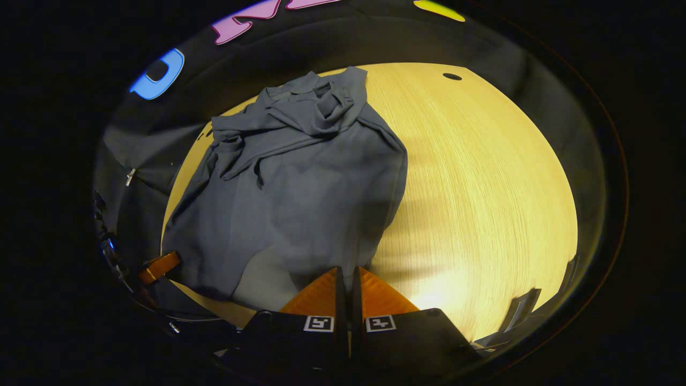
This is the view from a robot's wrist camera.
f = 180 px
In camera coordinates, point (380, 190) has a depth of 8.2 in.
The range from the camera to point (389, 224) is 7.7 in.
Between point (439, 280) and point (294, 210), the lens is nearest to point (439, 280).
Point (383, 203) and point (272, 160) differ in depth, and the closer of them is point (383, 203).
